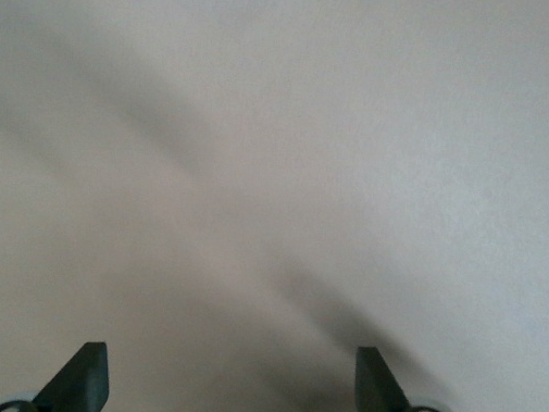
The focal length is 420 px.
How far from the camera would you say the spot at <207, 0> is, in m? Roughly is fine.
0.27 m.

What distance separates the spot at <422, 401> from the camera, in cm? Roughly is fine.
38 cm.

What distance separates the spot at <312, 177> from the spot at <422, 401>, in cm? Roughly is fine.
23 cm.

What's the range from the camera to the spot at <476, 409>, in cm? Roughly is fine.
39 cm.

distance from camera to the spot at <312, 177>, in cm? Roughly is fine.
31 cm.

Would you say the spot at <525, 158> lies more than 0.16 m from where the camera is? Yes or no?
Yes.

